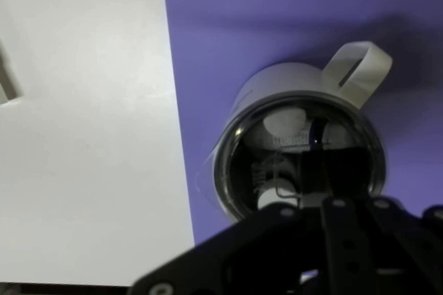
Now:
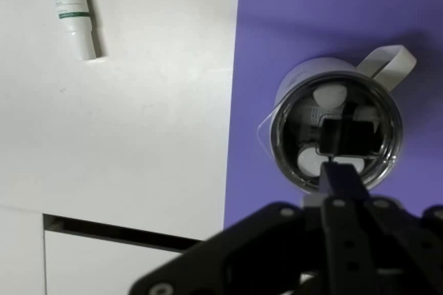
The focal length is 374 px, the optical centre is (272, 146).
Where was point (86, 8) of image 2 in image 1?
out of view
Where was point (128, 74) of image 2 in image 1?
[52, 113]
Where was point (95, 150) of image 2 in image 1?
[33, 205]
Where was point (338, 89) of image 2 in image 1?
[293, 113]
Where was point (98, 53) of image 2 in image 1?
[10, 95]
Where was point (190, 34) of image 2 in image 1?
[116, 56]
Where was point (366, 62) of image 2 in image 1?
[334, 63]
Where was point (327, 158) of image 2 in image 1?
[294, 200]
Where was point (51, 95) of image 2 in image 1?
out of view
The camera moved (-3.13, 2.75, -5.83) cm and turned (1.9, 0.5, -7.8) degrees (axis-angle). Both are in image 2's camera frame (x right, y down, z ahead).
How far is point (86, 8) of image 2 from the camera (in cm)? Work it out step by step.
In image 1: out of view, so can't triangulate
Depth by eye ≈ 30.6 cm
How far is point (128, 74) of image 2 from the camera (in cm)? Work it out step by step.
In image 1: (52, 113)
Lens distortion: small
With the camera's turn undone = (52, 113) rotated by (-1.9, -0.5, 7.8) degrees = (54, 96)
Disparity in x = 54 − 128 = -74 px
Pixels from centre = 54 − 272 = -218 px
Depth = (focal length × move right − pixels from centre × move ahead) / disparity = (374 × (-3.13) − (-218) × (-5.83)) / (-74) = (-1170.62 − 1270.94) / (-74) = -2441.56 / (-74) = 33.0 cm
